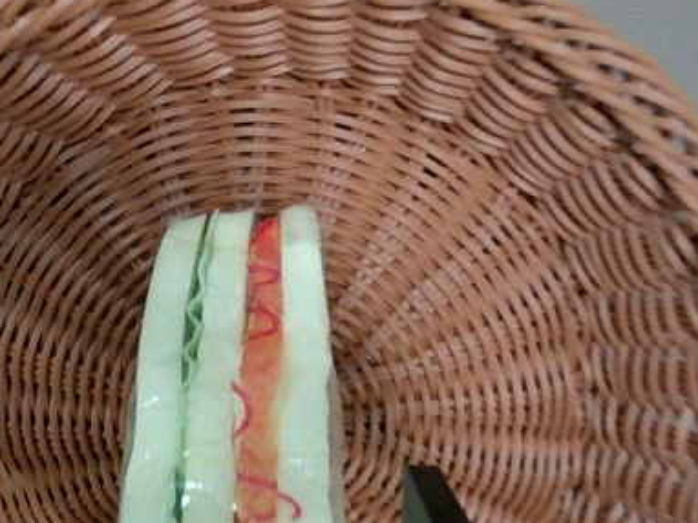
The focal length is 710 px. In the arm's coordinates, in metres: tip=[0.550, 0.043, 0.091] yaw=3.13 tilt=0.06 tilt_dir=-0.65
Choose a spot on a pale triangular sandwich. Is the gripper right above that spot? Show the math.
Pale triangular sandwich: at (231, 441)
Where the gripper would land: (203, 467)
Offset right in the picture: about 0.006 m
Offset up in the picture: about 0.004 m
Picture right, in the arm's axes = (cos(yaw), sin(yaw)) = (cos(3.13), sin(3.13)) = (-1.000, 0.012)
Picture up, in the arm's axes = (-sin(yaw), cos(yaw)) = (-0.012, -1.000)
Move = offset right * picture right + offset up * picture up = 0.006 * (-1.000, 0.012) + 0.004 * (-0.012, -1.000) = (-0.006, -0.004) m
Goal = tip + move = (0.550, 0.043) + (-0.006, -0.004) = (0.544, 0.039) m
Distance to move = sqrt((-0.006)^2 + (-0.004)^2) = 0.007 m
Lined up (within 0.02 m)? 0.007 < 0.02, so yes
